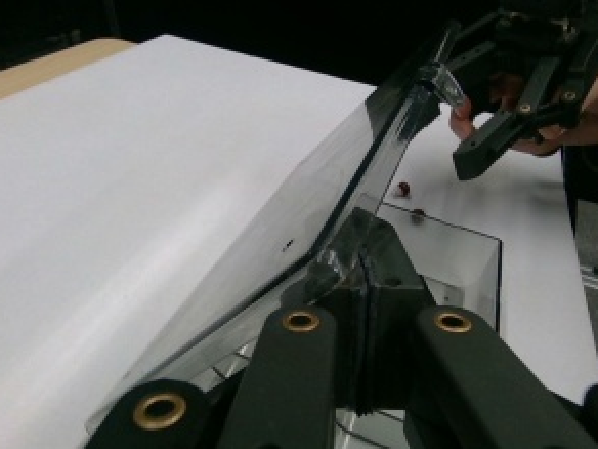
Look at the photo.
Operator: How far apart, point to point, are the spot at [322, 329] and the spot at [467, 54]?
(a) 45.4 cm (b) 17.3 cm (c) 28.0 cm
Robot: (c)
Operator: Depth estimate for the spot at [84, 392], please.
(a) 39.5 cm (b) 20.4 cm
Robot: (b)
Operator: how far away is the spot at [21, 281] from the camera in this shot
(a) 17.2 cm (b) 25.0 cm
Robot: (b)
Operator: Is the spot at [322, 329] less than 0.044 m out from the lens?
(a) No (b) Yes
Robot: (a)
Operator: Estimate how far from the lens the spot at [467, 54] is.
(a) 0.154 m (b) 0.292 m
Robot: (b)
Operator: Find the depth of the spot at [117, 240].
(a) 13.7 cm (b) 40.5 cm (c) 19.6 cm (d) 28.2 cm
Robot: (d)
